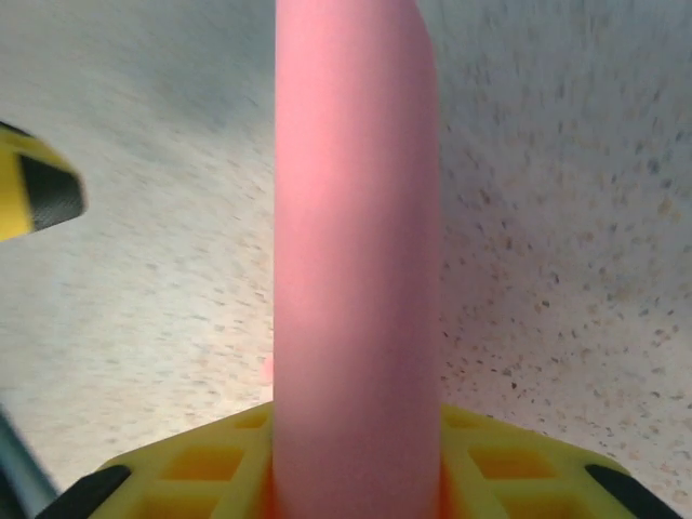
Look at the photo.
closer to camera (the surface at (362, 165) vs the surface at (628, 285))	surface at (362, 165)
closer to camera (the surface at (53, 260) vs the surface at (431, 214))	surface at (431, 214)
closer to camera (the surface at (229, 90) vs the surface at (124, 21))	surface at (229, 90)
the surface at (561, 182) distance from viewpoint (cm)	16.6
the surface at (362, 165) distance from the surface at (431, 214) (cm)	1.4
